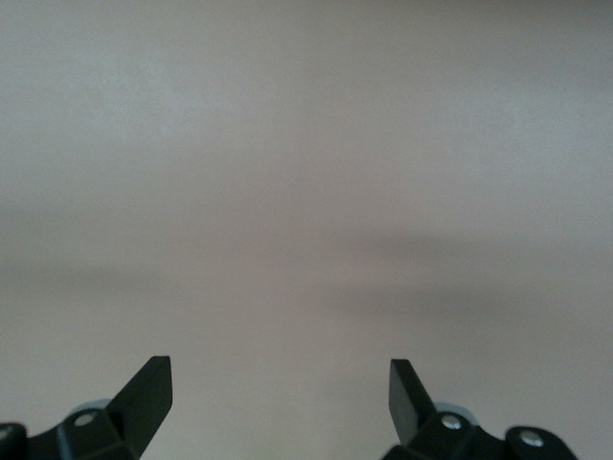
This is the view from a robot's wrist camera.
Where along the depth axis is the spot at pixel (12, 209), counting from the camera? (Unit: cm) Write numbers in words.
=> fifty-one centimetres
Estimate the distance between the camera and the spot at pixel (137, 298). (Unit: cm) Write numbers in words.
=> fifty-four centimetres
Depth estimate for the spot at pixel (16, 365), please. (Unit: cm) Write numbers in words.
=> fifty-six centimetres
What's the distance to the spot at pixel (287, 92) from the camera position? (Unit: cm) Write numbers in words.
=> forty-nine centimetres
